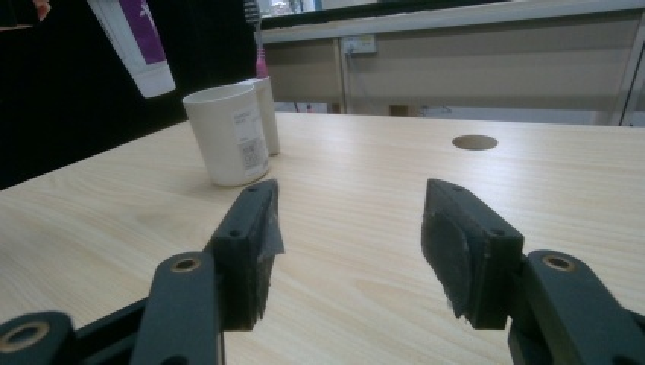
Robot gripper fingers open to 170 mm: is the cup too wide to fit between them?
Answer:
no
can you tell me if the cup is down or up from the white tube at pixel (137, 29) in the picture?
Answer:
down
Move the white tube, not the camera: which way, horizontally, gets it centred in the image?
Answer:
right
